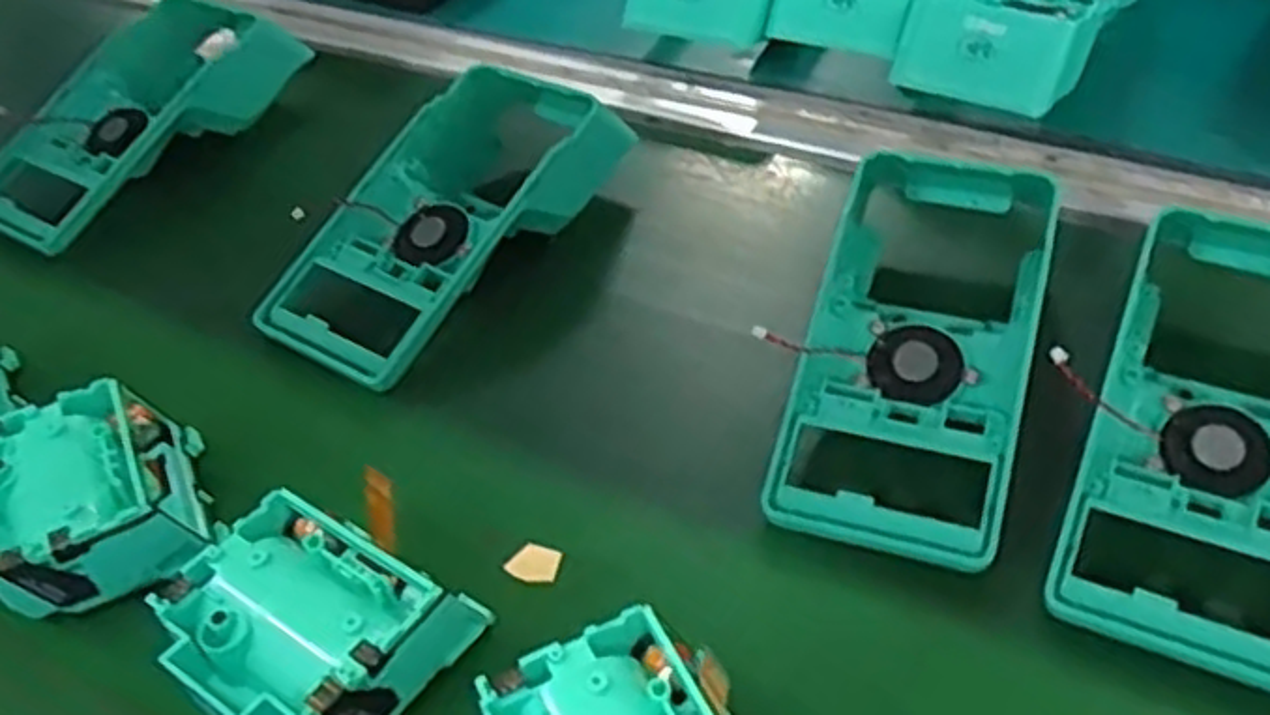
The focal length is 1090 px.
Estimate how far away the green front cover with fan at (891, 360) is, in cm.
42.3
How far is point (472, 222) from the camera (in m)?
0.48
